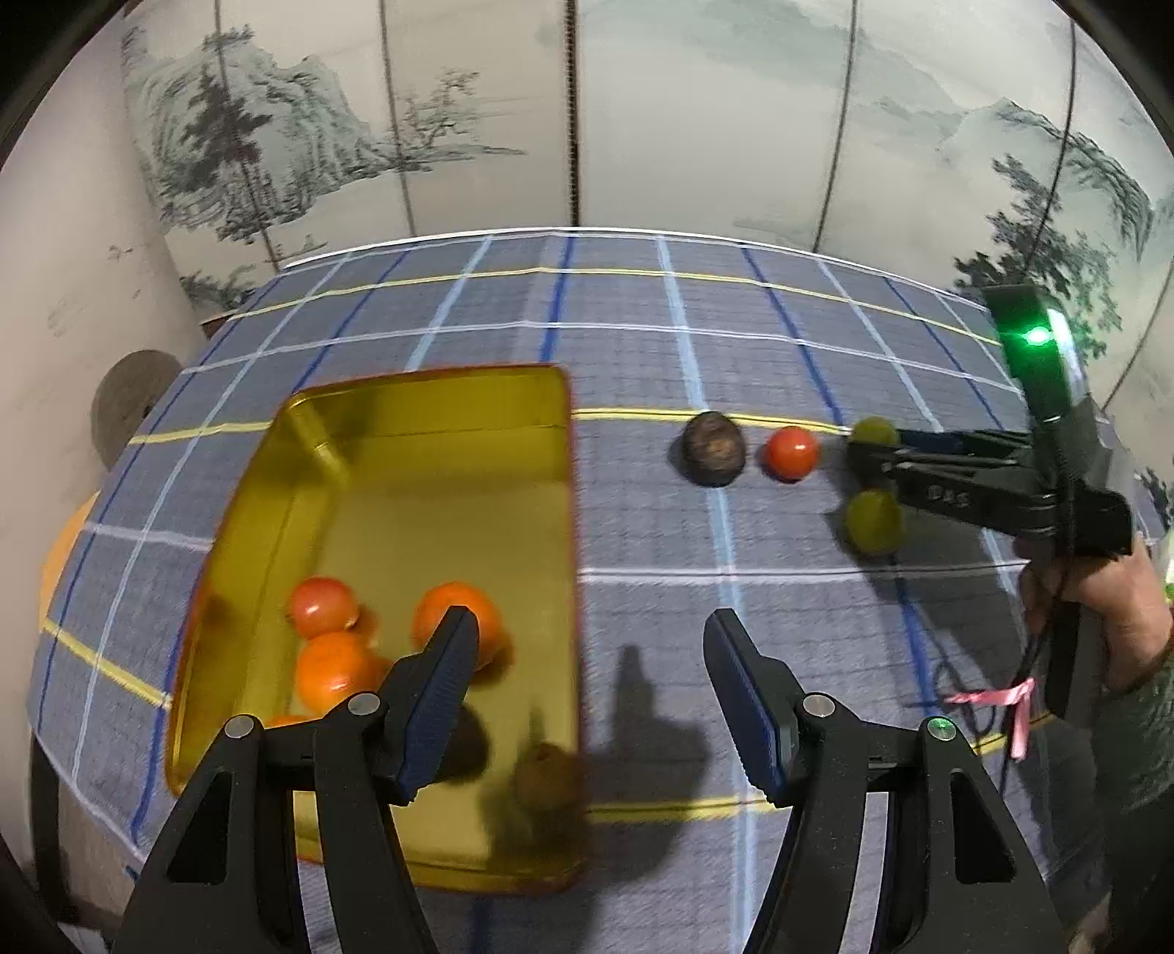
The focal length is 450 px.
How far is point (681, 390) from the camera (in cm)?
29.5
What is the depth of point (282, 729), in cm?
6.5
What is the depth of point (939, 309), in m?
0.425
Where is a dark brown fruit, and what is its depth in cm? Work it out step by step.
Location: (711, 439)
Edge pixels: (713, 411), (713, 486)
Span in the image = 486 − 411 = 75 px
Physical span ≈ 4.1 cm
Distance from the camera = focal length × physical span / span in the image = 450 × 4.1 / 75 = 24.6 cm
